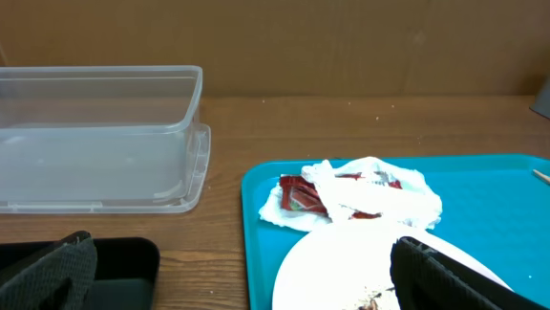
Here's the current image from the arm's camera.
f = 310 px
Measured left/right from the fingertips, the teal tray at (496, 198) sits 29.0cm right.
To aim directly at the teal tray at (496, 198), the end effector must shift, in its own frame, down.
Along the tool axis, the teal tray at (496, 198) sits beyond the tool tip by 21.8cm.
